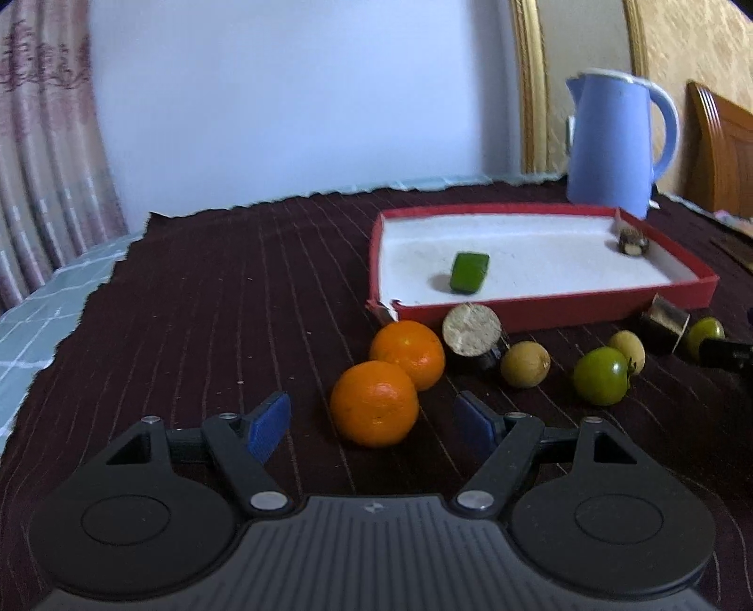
Give an estimate of the distance between the blue kettle at (614,146) and the dark striped cloth at (212,292). In millimeters, please. Tell me briefly.

Approximately 582 millimetres.

Is the blue kettle at (614,146) or the dark striped cloth at (212,292) the nearer one? Answer in a sentence.

The closer one is the dark striped cloth.

Quick check: width of the dark sugarcane stub at (474,336), in millimeters? Answer in a sentence.

My estimate is 35 millimetres.

I'm wondering how far the dark sugarcane stub at (474,336) is from the red tray at (556,311). In millimeters, please. Tell me briefly.

About 75 millimetres, straight-line.

